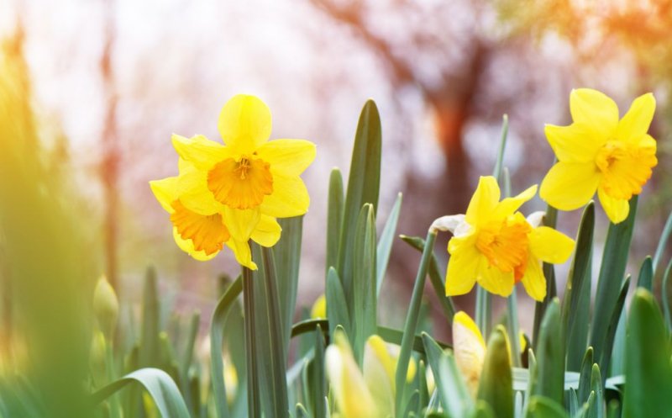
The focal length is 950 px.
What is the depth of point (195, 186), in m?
0.510
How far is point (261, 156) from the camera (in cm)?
52.1
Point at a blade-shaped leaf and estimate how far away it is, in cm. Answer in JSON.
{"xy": [360, 189], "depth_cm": 60.5}
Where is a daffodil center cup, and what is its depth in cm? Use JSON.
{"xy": [240, 182], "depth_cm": 50.1}
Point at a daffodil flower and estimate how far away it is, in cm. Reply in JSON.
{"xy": [245, 169], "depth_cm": 51.5}
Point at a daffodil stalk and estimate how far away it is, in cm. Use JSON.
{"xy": [413, 319], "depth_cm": 52.4}
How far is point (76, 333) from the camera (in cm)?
28.6
